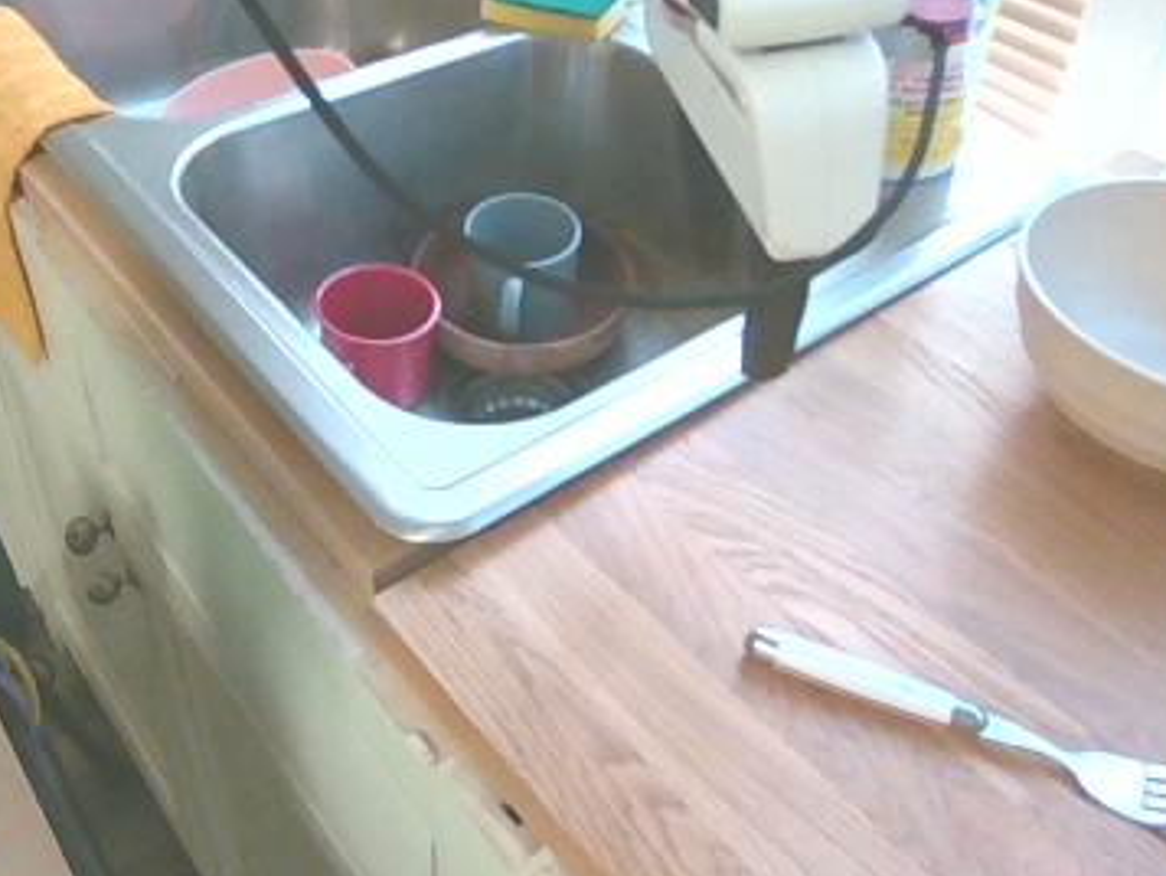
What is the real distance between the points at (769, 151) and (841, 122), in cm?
2.5
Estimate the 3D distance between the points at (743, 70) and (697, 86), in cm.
9.5
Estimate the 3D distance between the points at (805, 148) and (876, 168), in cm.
2.8
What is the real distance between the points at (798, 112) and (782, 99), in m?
0.007
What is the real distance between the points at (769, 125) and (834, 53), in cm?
3.2
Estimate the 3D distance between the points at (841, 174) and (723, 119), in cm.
6.8
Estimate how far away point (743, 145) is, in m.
0.47
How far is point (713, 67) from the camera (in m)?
0.50
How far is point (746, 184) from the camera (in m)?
0.48
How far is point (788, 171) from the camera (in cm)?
43.5
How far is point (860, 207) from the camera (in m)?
0.45
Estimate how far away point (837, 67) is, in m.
0.43
